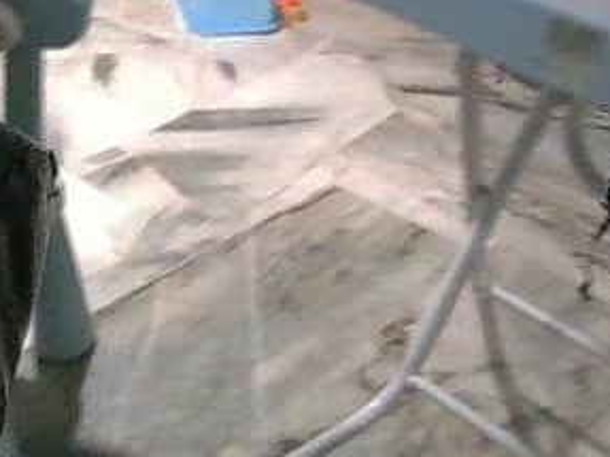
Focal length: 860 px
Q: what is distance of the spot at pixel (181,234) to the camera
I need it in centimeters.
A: Close to 146.8 cm.
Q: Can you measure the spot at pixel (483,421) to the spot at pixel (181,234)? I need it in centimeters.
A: About 65.5 cm.
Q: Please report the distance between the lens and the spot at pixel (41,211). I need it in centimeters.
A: I'd say 9.6 cm.
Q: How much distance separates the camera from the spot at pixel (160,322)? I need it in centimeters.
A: Roughly 129.2 cm.
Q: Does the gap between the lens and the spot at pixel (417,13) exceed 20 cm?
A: yes
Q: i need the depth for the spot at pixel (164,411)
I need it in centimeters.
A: Looks like 115.7 cm.
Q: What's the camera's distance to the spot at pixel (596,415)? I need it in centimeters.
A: The camera is 123.2 cm from the spot at pixel (596,415).
